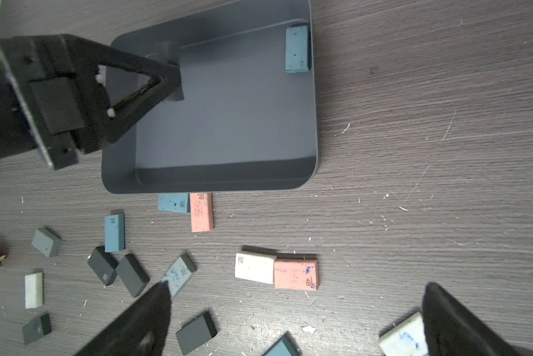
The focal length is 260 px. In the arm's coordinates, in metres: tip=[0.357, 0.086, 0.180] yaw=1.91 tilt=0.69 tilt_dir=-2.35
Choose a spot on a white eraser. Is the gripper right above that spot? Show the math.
White eraser: pixel (253, 266)
Where the gripper would land: (363, 228)
Error right in the image: about -0.114 m
Error up in the image: about -0.040 m
Image right, in the arm's axes = (cos(yaw), sin(yaw)) = (cos(1.91), sin(1.91)) = (-0.333, 0.943)
Image up, in the arm's axes = (-sin(yaw), cos(yaw)) = (-0.943, -0.333)
Move = error right * image right + error up * image up = -0.114 * (-0.333, 0.943) + (-0.040) * (-0.943, -0.333) = (0.076, -0.094) m
Goal = tip + move = (0.357, 0.086) + (0.076, -0.094) = (0.433, -0.008) m
Distance to move = sqrt(0.076^2 + (-0.094)^2) = 0.121 m
Lined up (within 0.02 m)? 0.121 >= 0.02, so no
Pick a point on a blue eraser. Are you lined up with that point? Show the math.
Blue eraser: pixel (296, 34)
Where the gripper would land: (363, 228)
Error right in the image: about -0.063 m
Error up in the image: about 0.188 m
Image right, in the arm's axes = (cos(yaw), sin(yaw)) = (cos(1.91), sin(1.91)) = (-0.333, 0.943)
Image up, in the arm's axes = (-sin(yaw), cos(yaw)) = (-0.943, -0.333)
Move = error right * image right + error up * image up = -0.063 * (-0.333, 0.943) + 0.188 * (-0.943, -0.333) = (-0.156, -0.122) m
Goal = tip + move = (0.357, 0.086) + (-0.156, -0.122) = (0.201, -0.036) m
Distance to move = sqrt((-0.156)^2 + (-0.122)^2) = 0.198 m
Lined up (within 0.02 m)? 0.198 >= 0.02, so no
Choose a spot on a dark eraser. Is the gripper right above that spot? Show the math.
Dark eraser: pixel (194, 335)
Where the gripper would land: (363, 228)
Error right in the image: about -0.186 m
Error up in the image: about -0.116 m
Image right, in the arm's axes = (cos(yaw), sin(yaw)) = (cos(1.91), sin(1.91)) = (-0.333, 0.943)
Image up, in the arm's axes = (-sin(yaw), cos(yaw)) = (-0.943, -0.333)
Move = error right * image right + error up * image up = -0.186 * (-0.333, 0.943) + (-0.116) * (-0.943, -0.333) = (0.171, -0.137) m
Goal = tip + move = (0.357, 0.086) + (0.171, -0.137) = (0.528, -0.051) m
Distance to move = sqrt(0.171^2 + (-0.137)^2) = 0.219 m
Lined up (within 0.02 m)? 0.219 >= 0.02, so no
